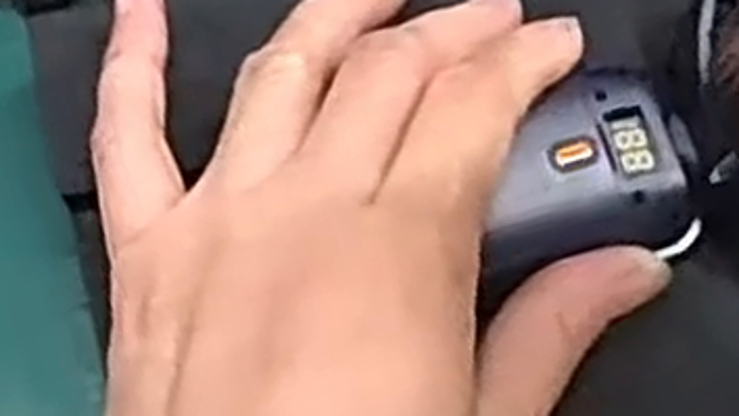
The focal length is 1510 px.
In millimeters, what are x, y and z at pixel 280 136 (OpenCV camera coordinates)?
(-17, -14, 298)

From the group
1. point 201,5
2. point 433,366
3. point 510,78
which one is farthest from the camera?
point 201,5

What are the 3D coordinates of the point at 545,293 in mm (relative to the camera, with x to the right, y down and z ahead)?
(34, 17, 301)

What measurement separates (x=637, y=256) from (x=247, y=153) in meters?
0.081

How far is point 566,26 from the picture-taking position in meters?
0.325

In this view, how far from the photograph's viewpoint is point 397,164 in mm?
286

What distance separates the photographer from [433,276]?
27.2cm

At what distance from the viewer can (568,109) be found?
0.319 metres

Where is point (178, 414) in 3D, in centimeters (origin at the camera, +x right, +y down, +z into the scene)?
(-3.5, 3.7, 27.4)

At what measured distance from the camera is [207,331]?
276 mm

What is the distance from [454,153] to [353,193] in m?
0.020

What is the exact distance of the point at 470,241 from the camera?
0.921ft

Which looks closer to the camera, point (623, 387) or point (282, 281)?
point (282, 281)

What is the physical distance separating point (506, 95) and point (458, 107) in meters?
0.010

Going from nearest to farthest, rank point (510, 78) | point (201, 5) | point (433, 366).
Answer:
point (433, 366) < point (510, 78) < point (201, 5)

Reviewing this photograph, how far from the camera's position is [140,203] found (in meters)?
0.300

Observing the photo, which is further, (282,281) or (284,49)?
(284,49)

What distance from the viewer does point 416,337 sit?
0.268 m

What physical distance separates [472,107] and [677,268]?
6.2 cm

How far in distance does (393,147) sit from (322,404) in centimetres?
5.4

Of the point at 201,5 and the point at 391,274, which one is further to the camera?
the point at 201,5

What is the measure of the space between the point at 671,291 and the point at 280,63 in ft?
0.308

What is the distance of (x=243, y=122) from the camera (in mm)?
300
